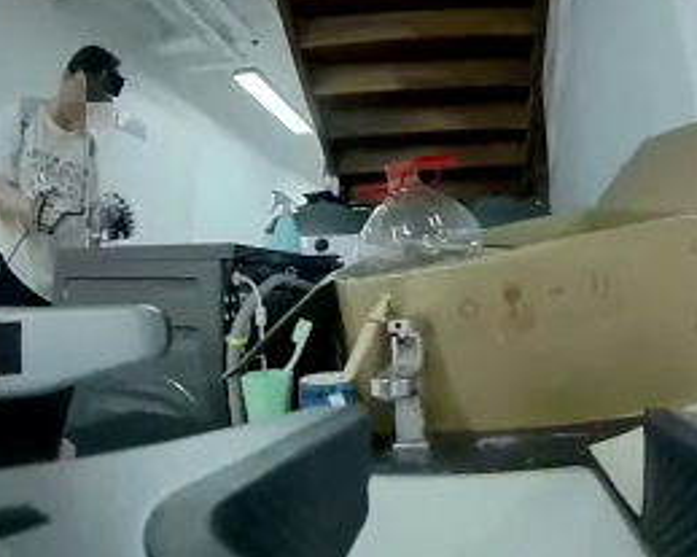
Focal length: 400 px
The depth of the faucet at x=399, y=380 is 43.0 centimetres.
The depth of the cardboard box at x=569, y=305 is 48.2 centimetres.
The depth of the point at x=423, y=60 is 187.2 centimetres.
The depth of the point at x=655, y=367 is 45.4 centimetres.
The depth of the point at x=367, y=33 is 175.3 centimetres.
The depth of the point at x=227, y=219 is 360.6 centimetres.
